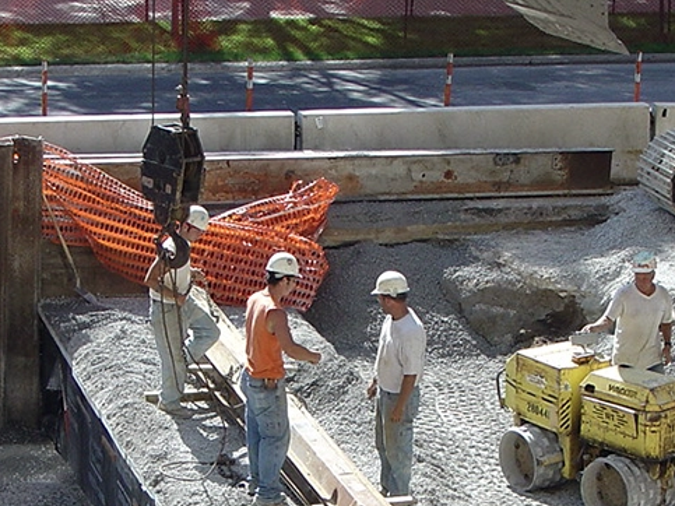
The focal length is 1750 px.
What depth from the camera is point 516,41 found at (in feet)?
81.6

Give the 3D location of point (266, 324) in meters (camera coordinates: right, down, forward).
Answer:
(-0.42, 0.42, 10.24)

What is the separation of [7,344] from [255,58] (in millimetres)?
10129

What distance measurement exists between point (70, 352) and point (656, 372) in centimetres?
463

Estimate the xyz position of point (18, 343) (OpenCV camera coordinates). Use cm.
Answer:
(-261, 74, 1426)

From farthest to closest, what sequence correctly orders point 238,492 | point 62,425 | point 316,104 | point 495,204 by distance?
point 316,104 → point 495,204 → point 62,425 → point 238,492

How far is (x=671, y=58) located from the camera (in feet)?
80.9

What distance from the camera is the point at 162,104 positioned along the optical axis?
2055 cm

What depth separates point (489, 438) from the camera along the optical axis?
12.6 meters

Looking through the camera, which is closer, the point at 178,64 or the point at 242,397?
the point at 242,397

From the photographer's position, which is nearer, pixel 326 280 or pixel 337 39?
pixel 326 280

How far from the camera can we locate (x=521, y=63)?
951 inches

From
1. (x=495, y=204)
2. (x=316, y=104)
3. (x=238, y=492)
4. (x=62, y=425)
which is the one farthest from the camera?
(x=316, y=104)

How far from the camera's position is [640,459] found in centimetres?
1093

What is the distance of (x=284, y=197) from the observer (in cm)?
1554

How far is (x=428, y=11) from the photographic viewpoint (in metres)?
25.8

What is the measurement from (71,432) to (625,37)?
1432cm

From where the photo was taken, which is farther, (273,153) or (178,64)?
(178,64)

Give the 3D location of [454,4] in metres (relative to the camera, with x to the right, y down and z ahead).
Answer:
(1.74, -3.67, 26.04)

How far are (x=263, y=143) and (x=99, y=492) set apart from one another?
5.53 meters

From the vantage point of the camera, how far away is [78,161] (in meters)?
15.4

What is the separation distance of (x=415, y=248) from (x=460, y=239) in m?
0.54

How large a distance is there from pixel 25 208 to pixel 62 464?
210cm
